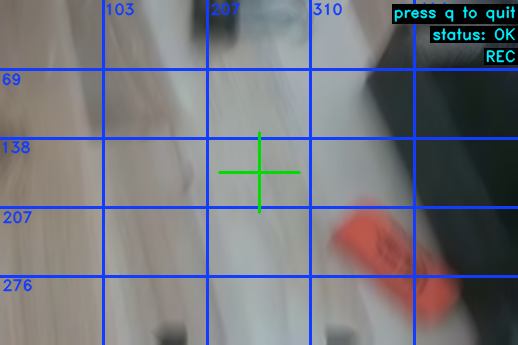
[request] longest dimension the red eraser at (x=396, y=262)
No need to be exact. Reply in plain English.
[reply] Tip to tip, the red eraser at (x=396, y=262) measures about 5 cm.
